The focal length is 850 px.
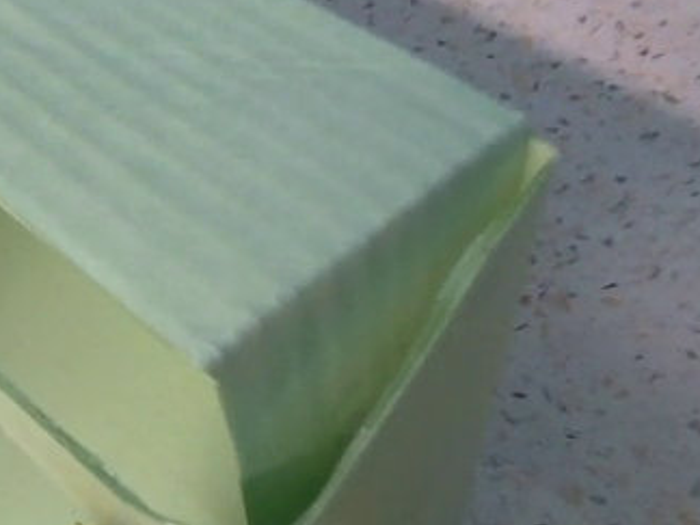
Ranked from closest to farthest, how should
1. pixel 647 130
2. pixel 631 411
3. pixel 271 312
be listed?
1. pixel 271 312
2. pixel 631 411
3. pixel 647 130

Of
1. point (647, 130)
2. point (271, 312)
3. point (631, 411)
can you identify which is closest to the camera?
point (271, 312)

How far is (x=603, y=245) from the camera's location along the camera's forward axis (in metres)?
0.176

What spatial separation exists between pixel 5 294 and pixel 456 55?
0.398ft

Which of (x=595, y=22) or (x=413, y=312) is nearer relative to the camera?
(x=413, y=312)

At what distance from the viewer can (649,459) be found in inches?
6.07

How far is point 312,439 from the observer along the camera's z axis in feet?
0.243

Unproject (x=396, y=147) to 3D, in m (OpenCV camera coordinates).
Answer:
(0.004, -0.010, 0.073)

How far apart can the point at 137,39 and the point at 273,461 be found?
0.042 m

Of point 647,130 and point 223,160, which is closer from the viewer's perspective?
point 223,160

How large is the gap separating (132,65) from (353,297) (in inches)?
1.24

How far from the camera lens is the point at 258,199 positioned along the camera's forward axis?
0.227 ft

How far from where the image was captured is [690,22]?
0.201 metres

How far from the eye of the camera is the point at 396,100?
0.077 metres

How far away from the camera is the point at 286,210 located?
0.225ft

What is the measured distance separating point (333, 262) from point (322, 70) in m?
0.023

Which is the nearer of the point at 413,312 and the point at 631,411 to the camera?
the point at 413,312

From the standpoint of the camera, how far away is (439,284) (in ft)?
0.257

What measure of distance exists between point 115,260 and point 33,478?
0.122 m

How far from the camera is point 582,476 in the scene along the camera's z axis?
0.154 m

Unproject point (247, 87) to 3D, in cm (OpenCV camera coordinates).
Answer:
(-1.0, -1.6, 7.8)

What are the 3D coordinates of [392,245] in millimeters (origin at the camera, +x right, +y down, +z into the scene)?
(3, -1, 70)

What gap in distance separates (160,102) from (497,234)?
0.033 metres
